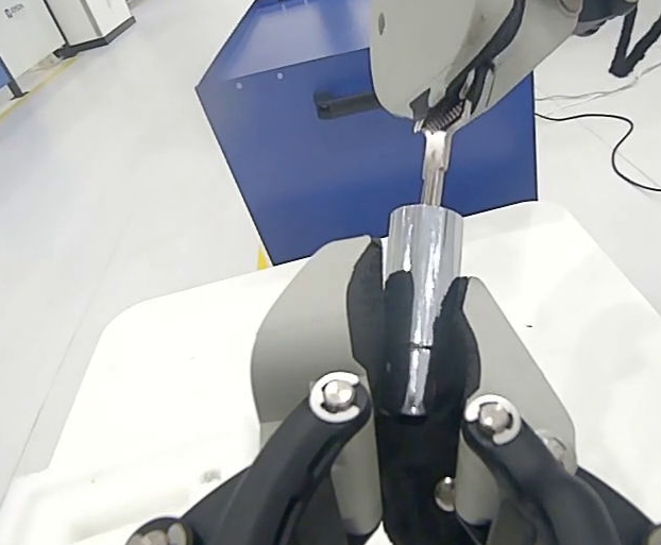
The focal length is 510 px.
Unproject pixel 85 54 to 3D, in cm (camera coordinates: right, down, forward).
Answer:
(-257.6, -230.5, 582.5)

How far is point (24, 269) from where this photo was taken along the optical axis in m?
2.266

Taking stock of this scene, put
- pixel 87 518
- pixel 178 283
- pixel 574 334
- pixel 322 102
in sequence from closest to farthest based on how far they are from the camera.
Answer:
pixel 87 518, pixel 574 334, pixel 322 102, pixel 178 283

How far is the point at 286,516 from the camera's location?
0.075 metres

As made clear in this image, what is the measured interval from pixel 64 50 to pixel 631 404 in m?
6.724

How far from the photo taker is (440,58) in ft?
0.395

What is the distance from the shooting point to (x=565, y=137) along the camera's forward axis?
2.018 m

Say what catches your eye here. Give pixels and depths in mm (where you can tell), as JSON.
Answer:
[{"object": "small silver key", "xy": [436, 171]}, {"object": "chrome cylinder", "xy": [418, 299], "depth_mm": 115}]

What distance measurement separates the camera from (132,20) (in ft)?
20.705

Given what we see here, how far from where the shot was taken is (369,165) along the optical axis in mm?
680

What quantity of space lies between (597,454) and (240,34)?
827 mm

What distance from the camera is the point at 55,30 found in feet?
18.736

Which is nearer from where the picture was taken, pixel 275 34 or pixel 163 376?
pixel 163 376

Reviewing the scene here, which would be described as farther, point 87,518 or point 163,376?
point 163,376

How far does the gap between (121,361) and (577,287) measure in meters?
0.511

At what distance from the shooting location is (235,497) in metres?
0.077

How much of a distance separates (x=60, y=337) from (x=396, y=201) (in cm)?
149.3

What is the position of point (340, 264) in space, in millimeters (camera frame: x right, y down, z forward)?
(2, -2, 118)
